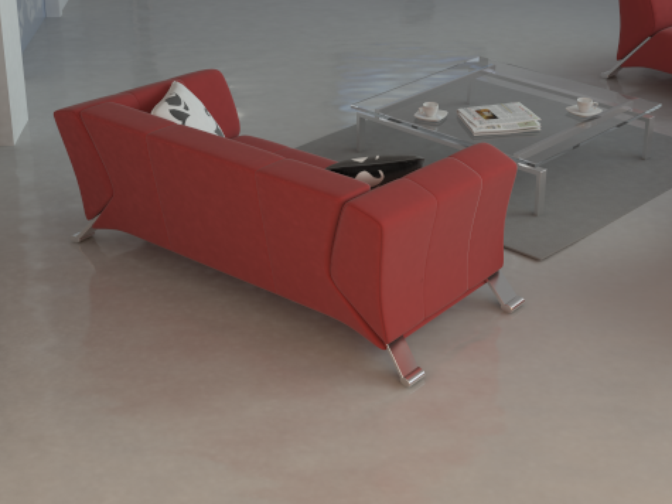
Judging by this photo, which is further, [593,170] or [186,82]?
[593,170]

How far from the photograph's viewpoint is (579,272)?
5558 millimetres

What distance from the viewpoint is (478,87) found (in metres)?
6.82

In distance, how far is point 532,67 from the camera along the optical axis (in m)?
8.01

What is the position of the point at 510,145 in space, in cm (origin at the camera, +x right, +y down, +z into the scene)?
(83, -52, 608)

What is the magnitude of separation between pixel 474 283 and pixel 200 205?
115cm

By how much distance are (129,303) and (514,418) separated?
169 centimetres

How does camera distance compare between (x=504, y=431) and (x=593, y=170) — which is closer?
(x=504, y=431)

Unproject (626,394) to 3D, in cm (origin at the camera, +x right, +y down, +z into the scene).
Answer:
(105, 51, 473)

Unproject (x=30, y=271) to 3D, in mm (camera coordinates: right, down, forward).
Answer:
(-1362, 87, 5529)

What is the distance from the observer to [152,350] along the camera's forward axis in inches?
195

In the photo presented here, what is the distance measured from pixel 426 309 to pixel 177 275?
121cm

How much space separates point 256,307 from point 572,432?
142 cm

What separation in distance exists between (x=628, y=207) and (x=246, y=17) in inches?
151

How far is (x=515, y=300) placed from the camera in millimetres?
5262

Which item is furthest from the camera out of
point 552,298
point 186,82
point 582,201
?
point 582,201

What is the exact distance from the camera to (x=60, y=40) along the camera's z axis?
28.1 ft

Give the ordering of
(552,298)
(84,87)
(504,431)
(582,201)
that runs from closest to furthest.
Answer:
1. (504,431)
2. (552,298)
3. (582,201)
4. (84,87)

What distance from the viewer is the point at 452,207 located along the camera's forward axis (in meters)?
4.75

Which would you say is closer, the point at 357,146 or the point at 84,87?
the point at 357,146

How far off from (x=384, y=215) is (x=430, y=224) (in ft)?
1.01

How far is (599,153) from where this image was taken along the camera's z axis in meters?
6.72

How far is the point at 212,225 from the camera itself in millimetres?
5052
